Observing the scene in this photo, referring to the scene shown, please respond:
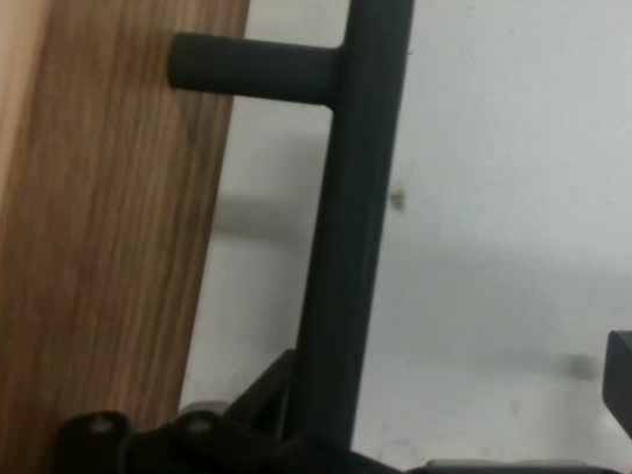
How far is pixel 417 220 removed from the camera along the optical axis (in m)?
0.223

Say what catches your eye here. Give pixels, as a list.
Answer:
- handle (349, 246)

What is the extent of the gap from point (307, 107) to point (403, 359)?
0.286ft

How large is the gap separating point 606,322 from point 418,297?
0.183 ft

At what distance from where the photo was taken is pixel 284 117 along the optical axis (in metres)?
0.234

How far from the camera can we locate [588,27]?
0.223 m

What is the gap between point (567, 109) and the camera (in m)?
0.221

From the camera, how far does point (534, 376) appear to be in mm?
213

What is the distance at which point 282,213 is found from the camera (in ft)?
0.754

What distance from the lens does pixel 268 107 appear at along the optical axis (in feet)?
0.770

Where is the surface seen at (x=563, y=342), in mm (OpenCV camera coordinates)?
(74, 32, 213)

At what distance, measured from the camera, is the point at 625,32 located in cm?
22.1

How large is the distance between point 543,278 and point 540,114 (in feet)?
0.169

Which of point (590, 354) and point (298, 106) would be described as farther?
point (298, 106)

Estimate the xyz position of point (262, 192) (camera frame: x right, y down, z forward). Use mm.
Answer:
(-18, -15, 232)

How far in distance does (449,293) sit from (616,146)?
0.068 meters
